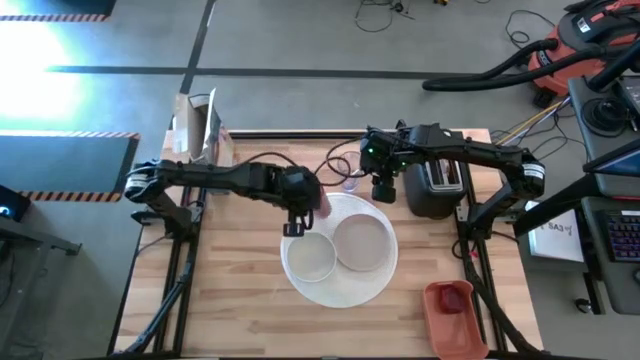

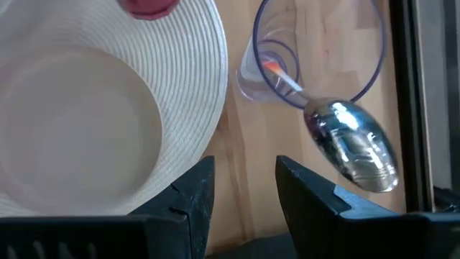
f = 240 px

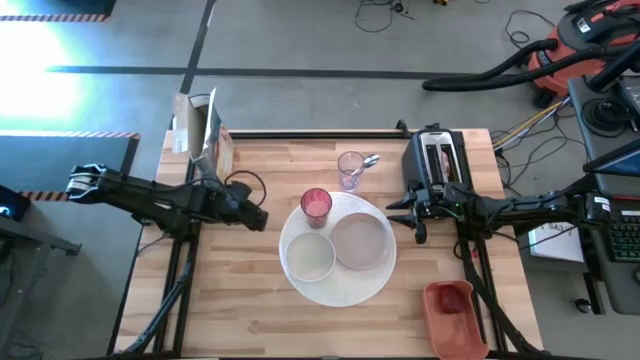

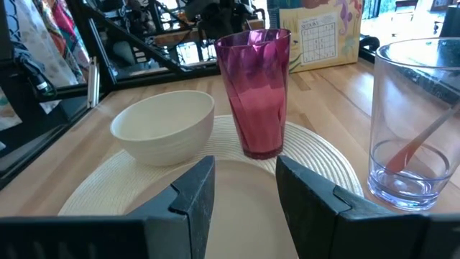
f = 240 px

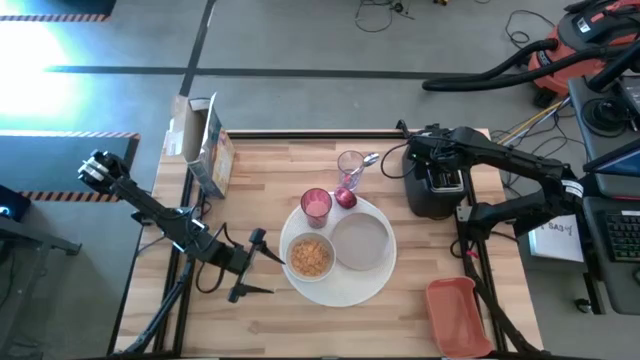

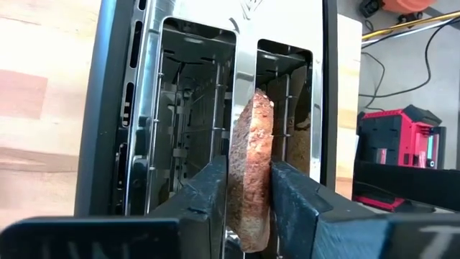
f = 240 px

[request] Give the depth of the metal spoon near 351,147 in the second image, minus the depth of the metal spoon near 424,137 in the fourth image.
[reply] -6.2 cm
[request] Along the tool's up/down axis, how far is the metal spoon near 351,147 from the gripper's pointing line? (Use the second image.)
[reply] Up 0.6 cm
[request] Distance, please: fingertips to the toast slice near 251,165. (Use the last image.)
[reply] ~0.9 cm
